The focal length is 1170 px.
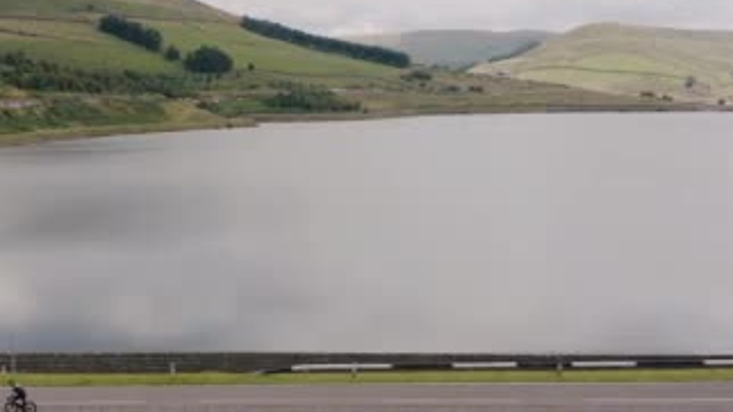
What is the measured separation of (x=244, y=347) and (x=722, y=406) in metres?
25.9

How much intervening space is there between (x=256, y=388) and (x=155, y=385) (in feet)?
14.2

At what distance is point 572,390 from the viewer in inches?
1887

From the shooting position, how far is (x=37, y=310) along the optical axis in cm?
7164

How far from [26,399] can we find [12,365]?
32.3 ft

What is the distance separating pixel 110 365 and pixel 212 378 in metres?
7.48

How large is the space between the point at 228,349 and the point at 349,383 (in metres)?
14.2

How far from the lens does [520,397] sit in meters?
46.6

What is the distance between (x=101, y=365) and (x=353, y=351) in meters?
14.1

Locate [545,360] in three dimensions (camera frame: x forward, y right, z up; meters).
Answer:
(54.84, 8.17, -7.15)

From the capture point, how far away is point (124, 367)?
5403 centimetres

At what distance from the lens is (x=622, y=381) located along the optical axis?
164ft

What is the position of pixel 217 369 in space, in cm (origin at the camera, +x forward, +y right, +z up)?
(5380, -692, -762)

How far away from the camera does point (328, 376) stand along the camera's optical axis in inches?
2011

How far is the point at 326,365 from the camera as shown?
179 feet

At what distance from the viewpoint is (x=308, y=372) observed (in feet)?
175

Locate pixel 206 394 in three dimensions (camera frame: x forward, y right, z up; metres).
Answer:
(46.22, -6.40, -7.56)

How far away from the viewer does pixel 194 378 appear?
4952cm
